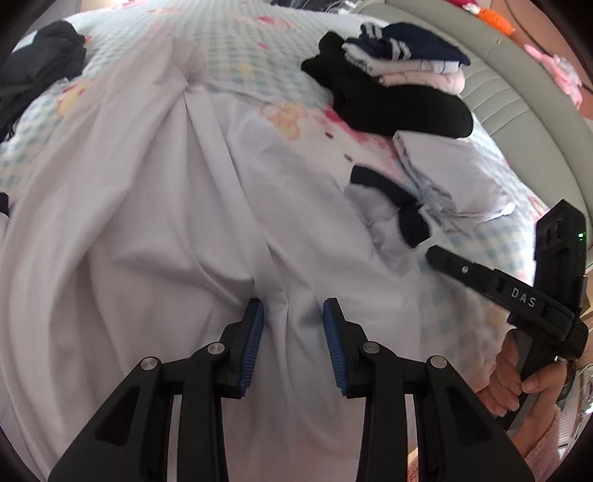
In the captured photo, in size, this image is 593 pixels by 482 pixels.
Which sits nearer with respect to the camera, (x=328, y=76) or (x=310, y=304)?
(x=310, y=304)

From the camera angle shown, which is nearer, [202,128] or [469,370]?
[202,128]

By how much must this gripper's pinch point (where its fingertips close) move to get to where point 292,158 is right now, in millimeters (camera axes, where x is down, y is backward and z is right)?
(-94, -16, 1)

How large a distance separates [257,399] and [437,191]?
0.268m

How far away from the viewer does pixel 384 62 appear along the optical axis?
22.3 centimetres

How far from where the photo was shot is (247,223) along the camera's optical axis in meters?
0.115

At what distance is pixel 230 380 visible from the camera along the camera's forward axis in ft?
0.213

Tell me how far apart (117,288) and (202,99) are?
5.83 inches

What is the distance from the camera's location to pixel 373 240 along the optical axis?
15.0 centimetres

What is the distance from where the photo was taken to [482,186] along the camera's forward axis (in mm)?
224

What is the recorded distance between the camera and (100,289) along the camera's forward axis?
7.7cm

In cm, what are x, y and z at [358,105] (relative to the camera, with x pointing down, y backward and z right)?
(-18.9, -25.6, 9.0)

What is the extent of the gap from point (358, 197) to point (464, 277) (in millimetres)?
106

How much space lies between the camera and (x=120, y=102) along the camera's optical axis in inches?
4.42

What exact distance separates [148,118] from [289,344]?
0.166 metres

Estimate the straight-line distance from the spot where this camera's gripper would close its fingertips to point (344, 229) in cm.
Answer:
5.7

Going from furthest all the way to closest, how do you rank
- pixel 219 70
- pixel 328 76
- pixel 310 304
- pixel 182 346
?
pixel 328 76 > pixel 219 70 > pixel 310 304 > pixel 182 346

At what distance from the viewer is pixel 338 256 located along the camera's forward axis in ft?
0.431

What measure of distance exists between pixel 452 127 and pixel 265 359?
1.383ft

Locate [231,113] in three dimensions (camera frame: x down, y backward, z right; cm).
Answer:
(-10.4, -15.3, -4.7)

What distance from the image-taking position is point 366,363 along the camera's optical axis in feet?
0.235

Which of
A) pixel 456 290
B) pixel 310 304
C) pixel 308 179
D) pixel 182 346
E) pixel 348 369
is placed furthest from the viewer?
pixel 456 290

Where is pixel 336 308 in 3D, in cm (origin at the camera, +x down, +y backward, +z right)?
(3.0, -10.7, 2.2)

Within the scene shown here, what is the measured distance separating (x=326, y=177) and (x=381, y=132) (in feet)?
0.659

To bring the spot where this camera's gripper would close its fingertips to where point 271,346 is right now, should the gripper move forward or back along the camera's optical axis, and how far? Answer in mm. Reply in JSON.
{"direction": "back", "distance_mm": 24}

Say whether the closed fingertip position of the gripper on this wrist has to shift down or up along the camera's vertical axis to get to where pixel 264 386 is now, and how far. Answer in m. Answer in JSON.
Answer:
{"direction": "down", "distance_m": 0.035}

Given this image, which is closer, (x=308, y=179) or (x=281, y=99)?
(x=308, y=179)
